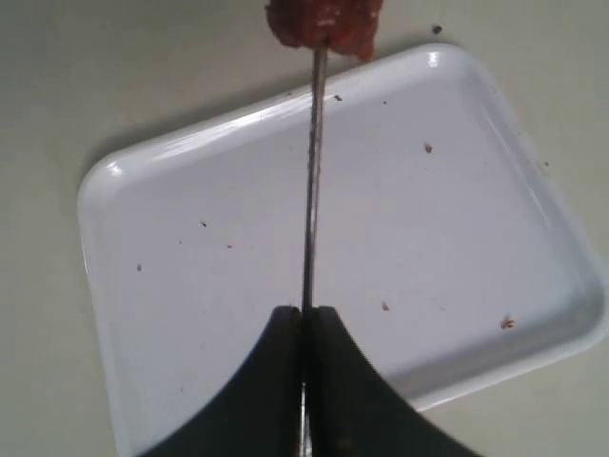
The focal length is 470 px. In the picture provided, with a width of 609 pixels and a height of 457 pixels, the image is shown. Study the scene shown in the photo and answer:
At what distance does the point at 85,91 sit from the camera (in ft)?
1.069

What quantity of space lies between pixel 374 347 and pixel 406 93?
0.155 m

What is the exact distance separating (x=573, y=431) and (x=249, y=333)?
162mm

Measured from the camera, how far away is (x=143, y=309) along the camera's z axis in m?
0.264

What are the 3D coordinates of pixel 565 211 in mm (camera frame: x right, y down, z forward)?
(139, 1, 251)

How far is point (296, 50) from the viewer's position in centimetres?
31.7

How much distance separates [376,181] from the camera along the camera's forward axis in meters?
0.275

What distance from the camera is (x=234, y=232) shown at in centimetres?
27.4

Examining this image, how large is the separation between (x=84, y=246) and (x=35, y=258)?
1.25 inches

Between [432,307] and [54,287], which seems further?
[54,287]

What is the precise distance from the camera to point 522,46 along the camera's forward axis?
297 mm

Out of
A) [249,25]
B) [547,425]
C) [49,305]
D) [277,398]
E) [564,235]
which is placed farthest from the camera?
[249,25]

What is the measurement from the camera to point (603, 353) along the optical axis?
23.0cm

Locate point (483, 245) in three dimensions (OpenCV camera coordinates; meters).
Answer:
(0.098, 0.019, 0.255)

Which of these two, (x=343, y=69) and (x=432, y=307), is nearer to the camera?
(x=432, y=307)

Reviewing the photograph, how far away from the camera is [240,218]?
0.277 metres

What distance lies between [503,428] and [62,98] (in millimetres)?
333

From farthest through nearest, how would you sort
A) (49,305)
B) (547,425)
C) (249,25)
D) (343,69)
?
1. (249,25)
2. (343,69)
3. (49,305)
4. (547,425)

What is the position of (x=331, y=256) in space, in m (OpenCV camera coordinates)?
(0.016, 0.026, 0.262)

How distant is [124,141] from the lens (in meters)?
0.308

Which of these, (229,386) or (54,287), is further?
(54,287)

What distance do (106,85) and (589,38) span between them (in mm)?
316

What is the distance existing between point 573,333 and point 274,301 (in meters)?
0.150
